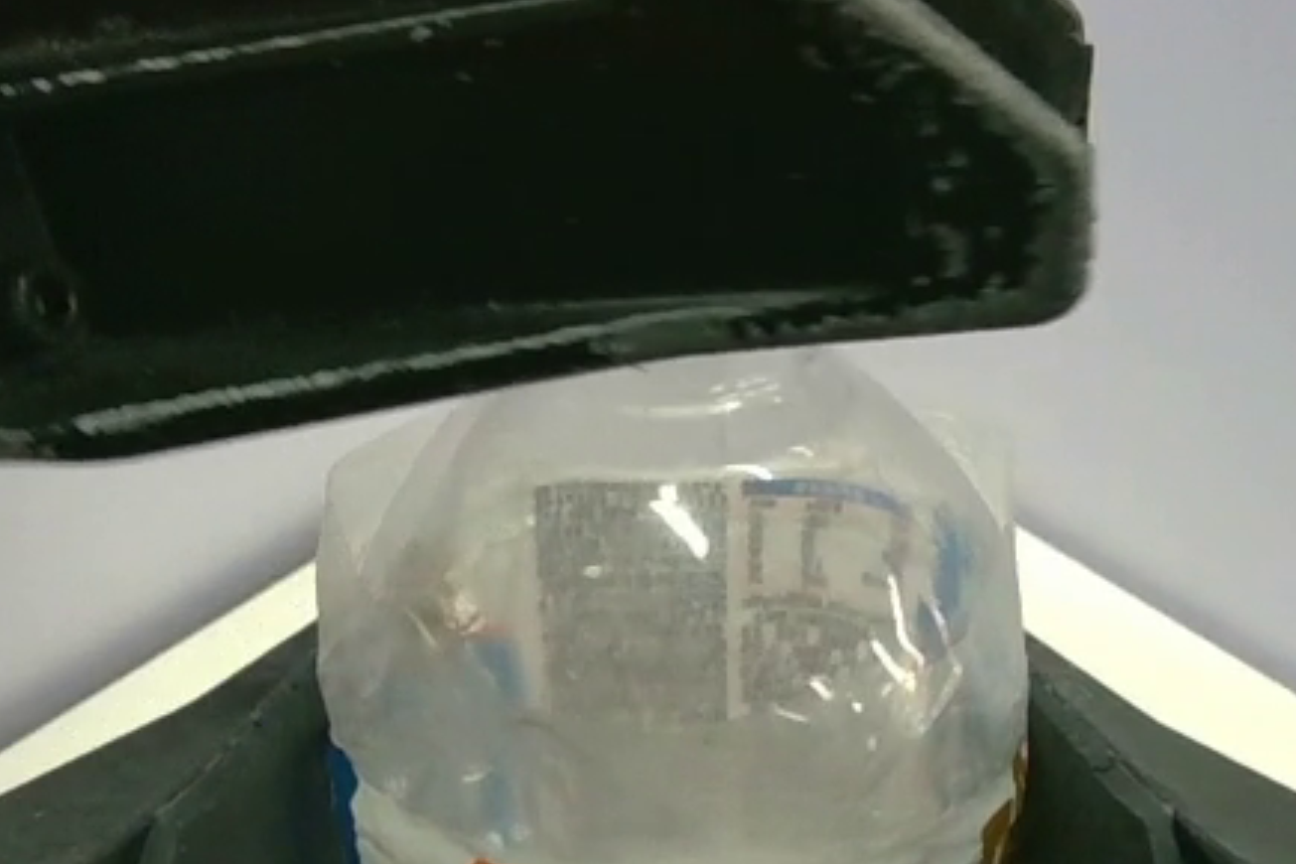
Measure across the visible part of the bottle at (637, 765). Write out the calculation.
Real size ≈ 5.6 cm
Edge pixels: (338, 765), (1020, 765)
Size in the image = 1020 − 338 = 682 px
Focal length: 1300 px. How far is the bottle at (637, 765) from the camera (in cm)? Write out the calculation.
Distance = focal length × real size / size in the image = 1300 × 5.6 / 682 = 10.7 cm
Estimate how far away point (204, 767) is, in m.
0.092
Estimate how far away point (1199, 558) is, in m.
0.900
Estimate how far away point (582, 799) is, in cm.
9.8
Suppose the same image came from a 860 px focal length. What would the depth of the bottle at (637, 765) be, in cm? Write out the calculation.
Distance = focal length × real size / size in the image = 860 × 5.6 / 682 = 7.1 cm
